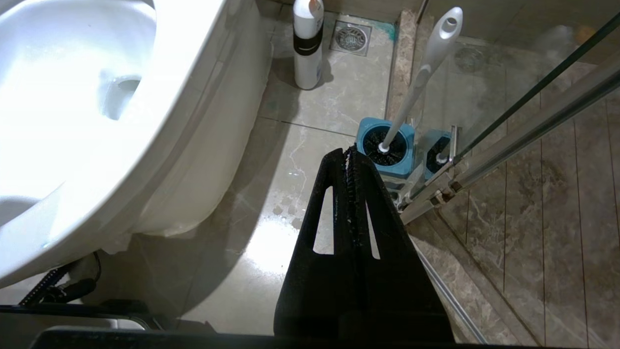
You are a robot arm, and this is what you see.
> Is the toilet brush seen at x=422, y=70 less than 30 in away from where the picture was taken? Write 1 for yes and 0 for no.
1
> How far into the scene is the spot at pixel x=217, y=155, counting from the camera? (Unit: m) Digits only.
0.613
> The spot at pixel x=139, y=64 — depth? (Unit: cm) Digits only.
52.8
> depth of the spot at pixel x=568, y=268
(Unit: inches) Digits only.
25.9
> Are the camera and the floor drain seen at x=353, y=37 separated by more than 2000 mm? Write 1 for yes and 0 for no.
0
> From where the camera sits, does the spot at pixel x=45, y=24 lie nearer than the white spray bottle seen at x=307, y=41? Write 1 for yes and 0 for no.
1
